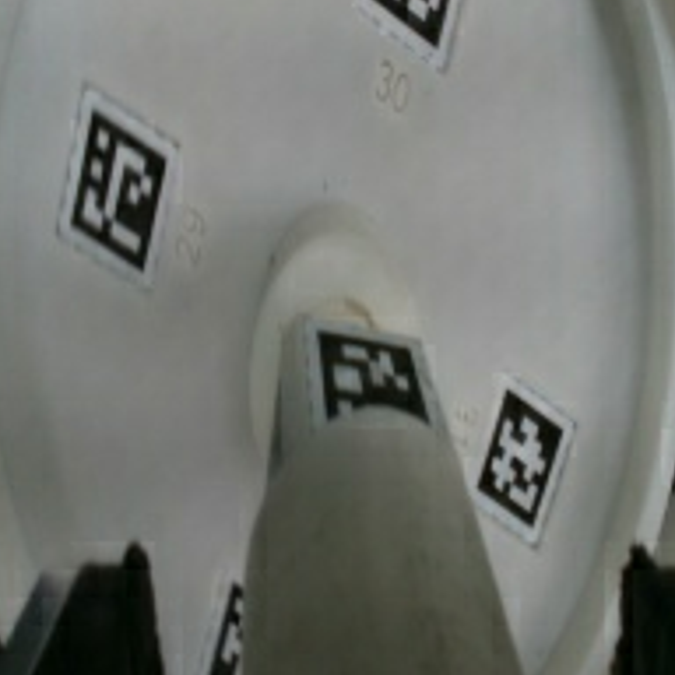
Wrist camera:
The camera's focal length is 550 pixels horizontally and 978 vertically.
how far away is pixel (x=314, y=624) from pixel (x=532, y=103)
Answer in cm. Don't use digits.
Twelve centimetres
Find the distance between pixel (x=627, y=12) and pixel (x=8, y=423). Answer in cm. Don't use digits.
Nineteen centimetres
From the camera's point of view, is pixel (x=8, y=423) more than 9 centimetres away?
Yes
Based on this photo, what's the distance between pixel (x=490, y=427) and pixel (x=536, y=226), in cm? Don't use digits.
Four centimetres
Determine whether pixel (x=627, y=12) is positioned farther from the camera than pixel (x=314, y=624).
Yes
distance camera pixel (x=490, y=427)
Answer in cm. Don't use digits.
Seventeen centimetres
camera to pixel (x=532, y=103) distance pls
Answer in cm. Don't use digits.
Sixteen centimetres
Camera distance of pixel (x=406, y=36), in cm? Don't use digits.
Fifteen centimetres
